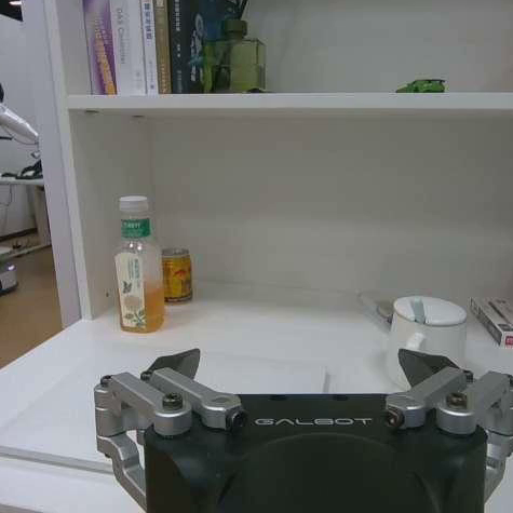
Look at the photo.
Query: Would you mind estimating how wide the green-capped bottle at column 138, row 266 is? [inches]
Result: 2.7 inches
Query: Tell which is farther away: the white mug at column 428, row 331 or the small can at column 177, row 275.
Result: the small can
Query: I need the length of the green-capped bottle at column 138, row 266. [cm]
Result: 20.6 centimetres
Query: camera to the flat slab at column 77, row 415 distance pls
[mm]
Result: 434 millimetres
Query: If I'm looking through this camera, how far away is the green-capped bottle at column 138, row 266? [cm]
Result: 61.7 centimetres
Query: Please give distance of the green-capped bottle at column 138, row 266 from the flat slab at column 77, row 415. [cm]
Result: 23.7 centimetres
